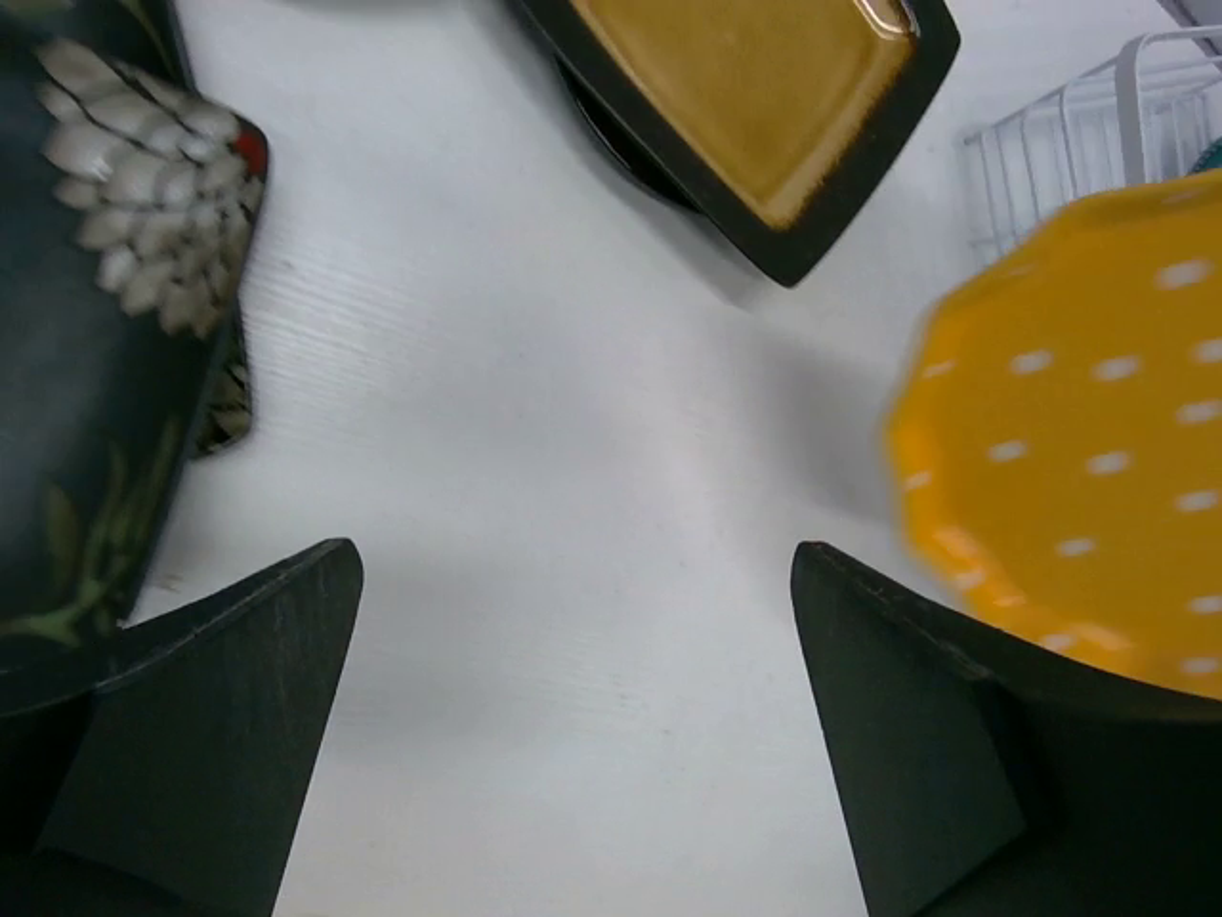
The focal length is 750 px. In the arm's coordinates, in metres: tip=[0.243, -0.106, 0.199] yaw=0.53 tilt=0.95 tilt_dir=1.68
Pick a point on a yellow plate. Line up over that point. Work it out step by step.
Yellow plate: pixel (1089, 440)
Spot straight below the gripper: (374, 493)
Gap right in the picture: about 0.205 m
Gap up in the picture: about 0.022 m
Picture right, in the arm's axes = (cos(yaw), sin(yaw)) = (cos(0.53), sin(0.53)) = (0.863, 0.506)
Picture up, in the arm's axes = (-sin(yaw), cos(yaw)) = (-0.506, 0.863)
Move = gap right * picture right + gap up * picture up = 0.205 * (0.863, 0.506) + 0.022 * (-0.506, 0.863) = (0.166, 0.123) m
New position = tip + move = (0.243, -0.106) + (0.166, 0.123) = (0.409, 0.017) m
Length of the move = sqrt(0.166^2 + 0.123^2) = 0.207 m
Lined up to begin with (within 0.02 m)? 0.207 >= 0.02, so no
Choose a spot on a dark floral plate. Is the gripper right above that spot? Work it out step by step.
Dark floral plate: pixel (96, 325)
Spot straight below the gripper: (374, 493)
Gap right in the picture: about -0.094 m
Gap up in the picture: about 0.060 m
Picture right, in the arm's axes = (cos(yaw), sin(yaw)) = (cos(0.53), sin(0.53)) = (0.863, 0.506)
Picture up, in the arm's axes = (-sin(yaw), cos(yaw)) = (-0.506, 0.863)
Move = gap right * picture right + gap up * picture up = -0.094 * (0.863, 0.506) + 0.060 * (-0.506, 0.863) = (-0.111, 0.004) m
New position = tip + move = (0.243, -0.106) + (-0.111, 0.004) = (0.132, -0.102) m
Length of the move = sqrt((-0.111)^2 + 0.004^2) = 0.111 m
Lined up (within 0.02 m)? 0.111 >= 0.02, so no
